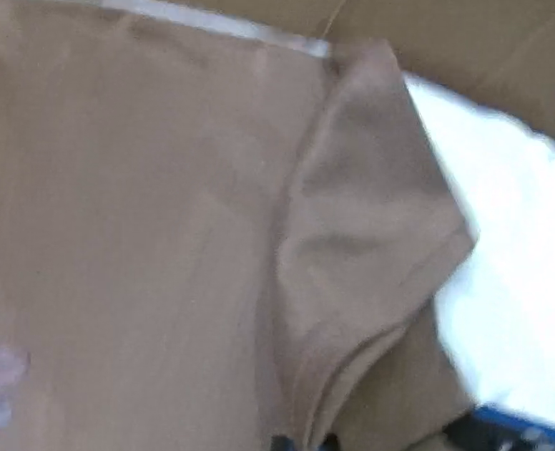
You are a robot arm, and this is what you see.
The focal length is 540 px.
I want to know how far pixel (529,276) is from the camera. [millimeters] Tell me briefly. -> Relative to the camera, pixel (529,276) sits at a depth of 288 mm.
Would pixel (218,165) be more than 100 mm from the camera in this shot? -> Yes.
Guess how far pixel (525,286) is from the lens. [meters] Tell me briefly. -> Seen from the camera, pixel (525,286) lies at a depth of 0.282 m.
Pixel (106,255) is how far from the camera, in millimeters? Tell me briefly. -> The range from the camera to pixel (106,255) is 189 mm.
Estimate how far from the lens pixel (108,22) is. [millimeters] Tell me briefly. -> In camera coordinates, pixel (108,22) has a depth of 258 mm.
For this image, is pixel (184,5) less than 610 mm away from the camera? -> Yes.
